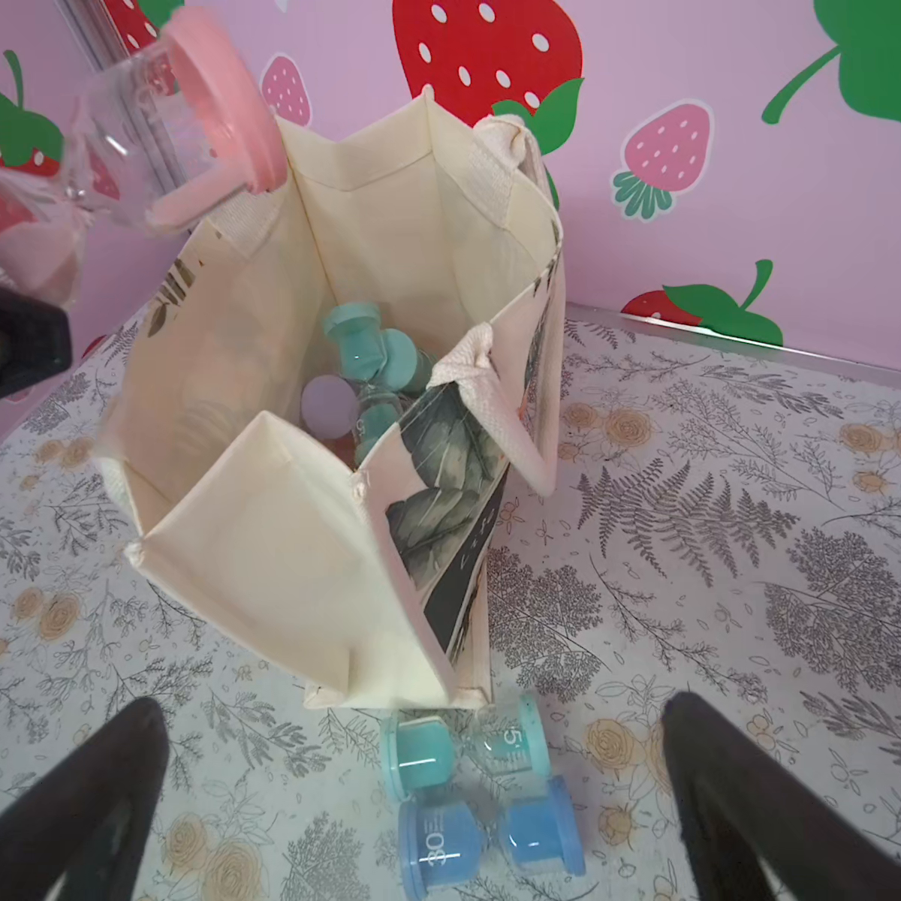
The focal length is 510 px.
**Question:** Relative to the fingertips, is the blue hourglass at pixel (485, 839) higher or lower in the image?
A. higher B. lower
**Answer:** B

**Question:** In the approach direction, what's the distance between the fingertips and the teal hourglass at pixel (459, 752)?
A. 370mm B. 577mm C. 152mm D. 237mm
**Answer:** C

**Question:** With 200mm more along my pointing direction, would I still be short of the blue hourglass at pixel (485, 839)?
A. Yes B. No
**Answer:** B

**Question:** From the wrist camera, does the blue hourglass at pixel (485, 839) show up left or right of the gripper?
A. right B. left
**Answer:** A

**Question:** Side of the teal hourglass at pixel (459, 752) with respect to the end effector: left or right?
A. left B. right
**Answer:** B

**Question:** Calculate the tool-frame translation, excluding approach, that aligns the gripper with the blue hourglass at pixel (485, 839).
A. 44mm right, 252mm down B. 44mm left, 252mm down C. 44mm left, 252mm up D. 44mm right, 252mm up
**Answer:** A

